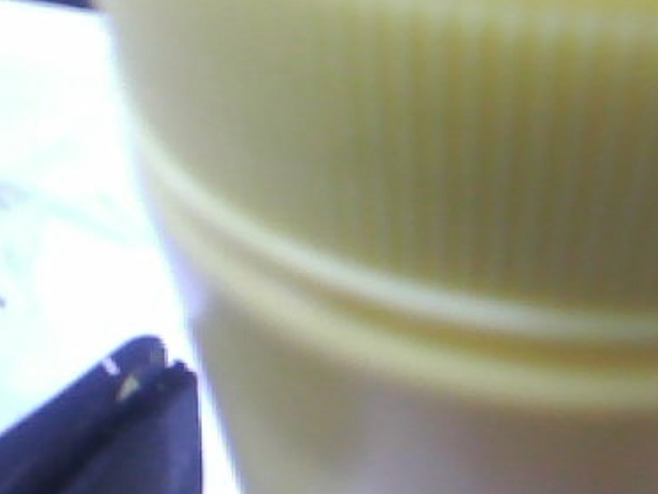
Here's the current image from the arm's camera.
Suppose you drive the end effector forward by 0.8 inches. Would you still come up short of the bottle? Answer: Yes.
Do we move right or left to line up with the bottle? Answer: right
